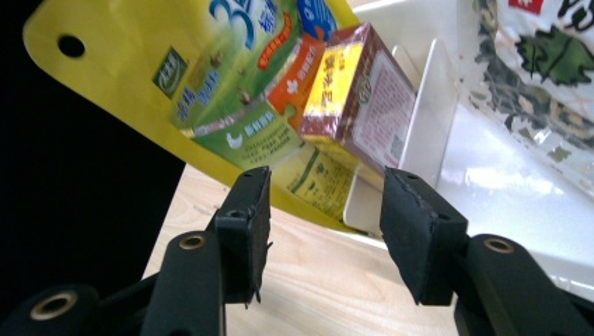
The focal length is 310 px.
Q1. What's the camera's distance to the pouch at <210, 84>, in centimeters? Answer in JSON.
A1. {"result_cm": 12.8}

Q2. Which of these two is further from the camera: the surface at <327, 256>, the box at <364, 90>? Answer in JSON.
A2. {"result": "surface at <327, 256>"}

